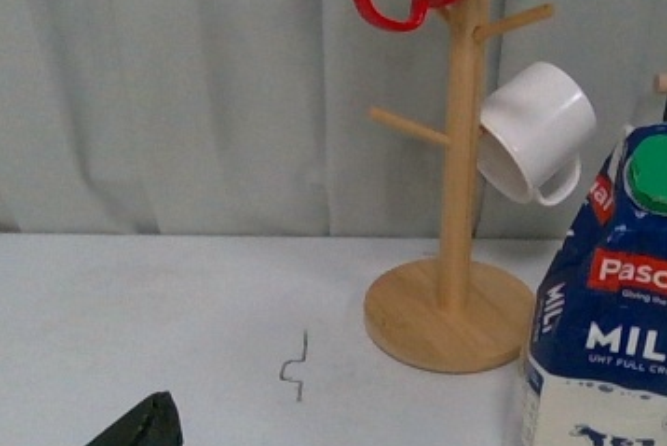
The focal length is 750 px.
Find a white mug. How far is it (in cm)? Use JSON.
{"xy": [537, 120], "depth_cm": 46.7}
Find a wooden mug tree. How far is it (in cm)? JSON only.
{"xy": [449, 312], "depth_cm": 52.9}
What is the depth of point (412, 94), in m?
0.54
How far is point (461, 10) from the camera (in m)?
0.42
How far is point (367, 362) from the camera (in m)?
0.50
